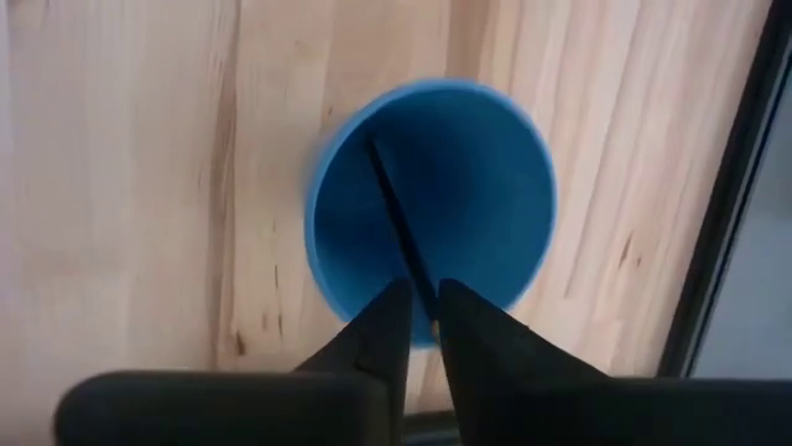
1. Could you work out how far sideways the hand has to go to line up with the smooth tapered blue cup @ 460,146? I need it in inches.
right by 0.7 in
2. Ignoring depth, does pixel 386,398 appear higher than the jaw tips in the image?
no
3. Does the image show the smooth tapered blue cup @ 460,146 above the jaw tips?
yes
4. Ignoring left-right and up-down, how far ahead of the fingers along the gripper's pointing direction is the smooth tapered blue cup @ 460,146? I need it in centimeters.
about 7.3 cm
